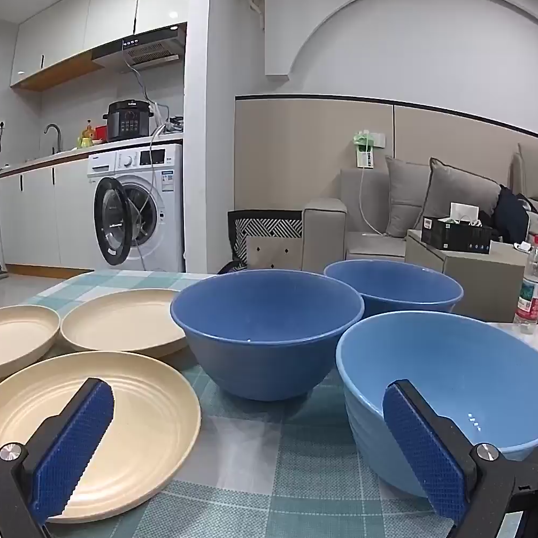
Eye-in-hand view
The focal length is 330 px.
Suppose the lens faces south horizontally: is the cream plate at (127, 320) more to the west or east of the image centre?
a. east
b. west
a
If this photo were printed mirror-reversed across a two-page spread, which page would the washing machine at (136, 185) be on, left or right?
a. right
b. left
a
